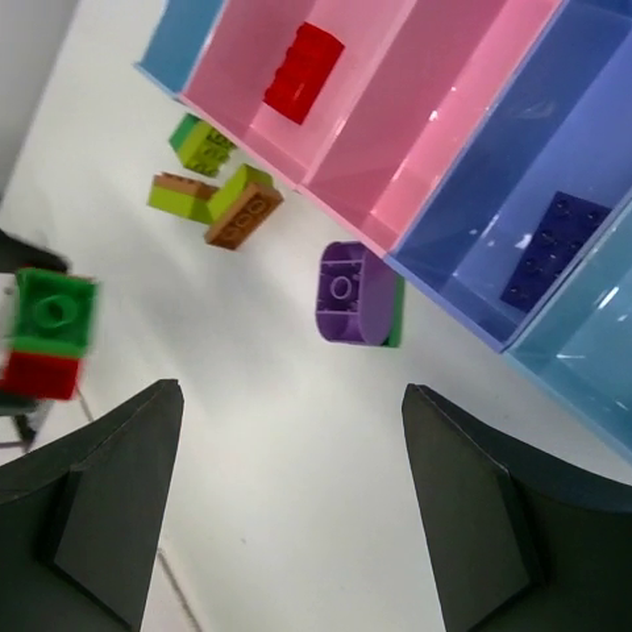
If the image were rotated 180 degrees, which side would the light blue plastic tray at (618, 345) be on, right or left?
left

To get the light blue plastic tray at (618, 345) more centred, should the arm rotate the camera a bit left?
no

